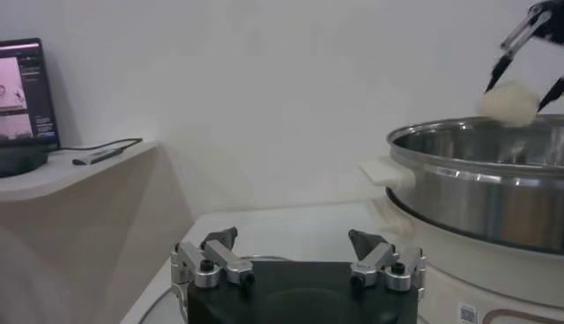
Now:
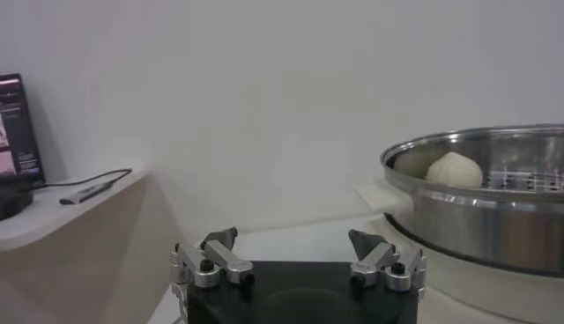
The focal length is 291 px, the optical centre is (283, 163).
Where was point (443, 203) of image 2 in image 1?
[447, 178]
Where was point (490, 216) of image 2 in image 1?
[493, 191]
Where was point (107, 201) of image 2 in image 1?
[117, 169]
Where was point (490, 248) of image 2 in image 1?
[491, 224]
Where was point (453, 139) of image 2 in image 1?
[464, 126]
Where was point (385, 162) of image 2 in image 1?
[392, 141]
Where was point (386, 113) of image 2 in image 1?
[398, 99]
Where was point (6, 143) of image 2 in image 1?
[24, 106]
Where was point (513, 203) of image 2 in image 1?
[517, 178]
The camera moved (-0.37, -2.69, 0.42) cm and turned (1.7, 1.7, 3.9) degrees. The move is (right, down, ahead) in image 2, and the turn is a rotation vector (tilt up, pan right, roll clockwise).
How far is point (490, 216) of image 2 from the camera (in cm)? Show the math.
Match in image 1: (493, 191)
Lens distortion: small
With the camera's turn undone = (493, 191) rotated by (-1.7, -1.7, -3.9) degrees = (482, 185)
Parallax in y = 185 - 216 = -31 px
Pixels from centre = 185 - 163 = 22 px
Depth = (focal length · move down - pixels from centre · move ahead) / parallax = (291 · (-2.69) - 22 · 0.42) / (-31) = (-782.79 - 9.24) / (-31) = -792.03 / (-31) = 25.5 cm
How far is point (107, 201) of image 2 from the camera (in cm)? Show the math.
Match in image 1: (117, 169)
Lens distortion: small
With the camera's turn undone = (117, 169) rotated by (-1.7, -1.7, -3.9) degrees = (106, 190)
Parallax in y = 190 - 201 = -11 px
Pixels from centre = 190 - 163 = 27 px
Depth = (focal length · move down - pixels from centre · move ahead) / parallax = (291 · (-2.69) - 27 · 0.42) / (-11) = (-782.79 - 11.34) / (-11) = -794.13 / (-11) = 72.2 cm
